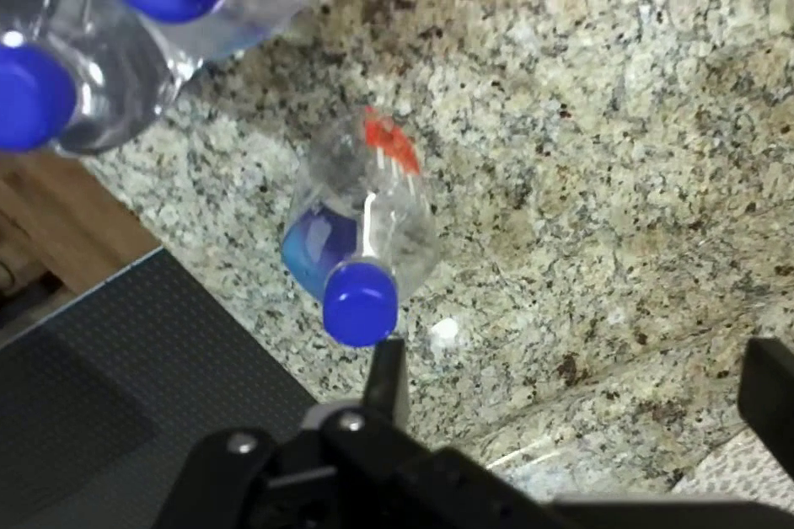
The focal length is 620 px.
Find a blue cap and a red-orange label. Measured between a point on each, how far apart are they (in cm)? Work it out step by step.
Blue cap: at (8, 85), depth ≈ 18.2 cm
Red-orange label: at (386, 137), depth ≈ 33.1 cm
Difference in the image plane ≈ 9.6 cm
Depth difference = 33.1 − 18.2 = 14.9 cm
Total distance = √(difference in the image plane² + depth difference²) = √(9.6² + 14.9²) = 17.7 cm
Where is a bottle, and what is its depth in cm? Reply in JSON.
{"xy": [60, 81], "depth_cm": 19.2}
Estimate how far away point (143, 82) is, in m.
0.226
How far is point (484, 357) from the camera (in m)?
0.494
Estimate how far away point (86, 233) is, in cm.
128.3
